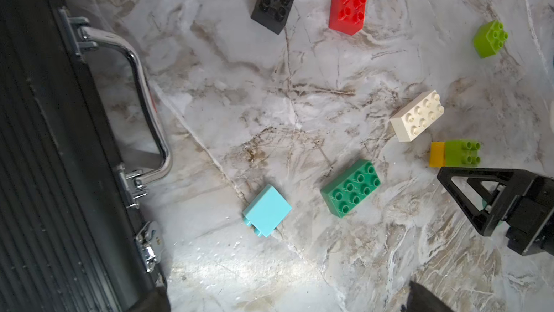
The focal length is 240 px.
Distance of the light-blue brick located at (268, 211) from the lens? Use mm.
237 millimetres
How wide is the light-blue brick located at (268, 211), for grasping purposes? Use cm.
3.9 centimetres
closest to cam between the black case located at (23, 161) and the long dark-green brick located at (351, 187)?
the black case
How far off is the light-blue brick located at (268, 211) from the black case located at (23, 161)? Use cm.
17.2 centimetres
